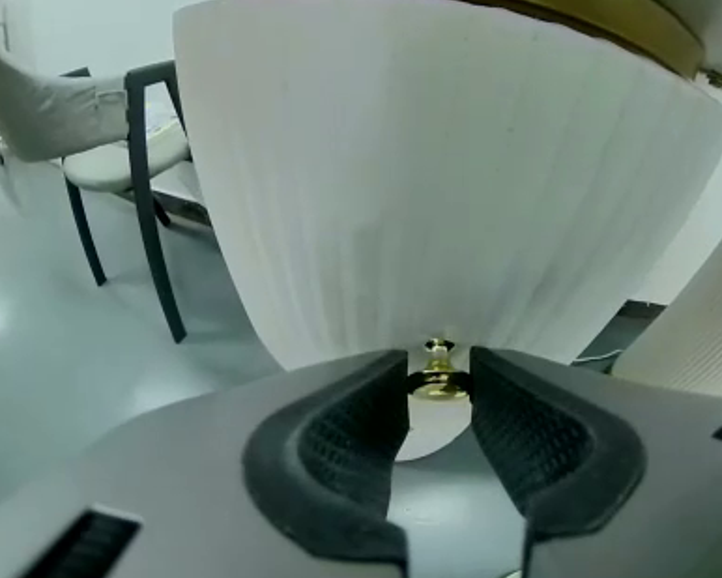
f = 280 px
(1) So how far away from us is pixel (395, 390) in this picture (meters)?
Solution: 0.112 meters
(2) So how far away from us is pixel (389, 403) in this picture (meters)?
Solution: 0.111 meters
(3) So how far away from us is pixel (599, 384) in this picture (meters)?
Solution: 0.062 meters
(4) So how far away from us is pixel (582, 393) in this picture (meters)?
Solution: 0.062 meters
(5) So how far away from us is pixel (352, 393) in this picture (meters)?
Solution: 0.090 meters
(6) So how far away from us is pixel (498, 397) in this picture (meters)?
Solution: 0.095 meters
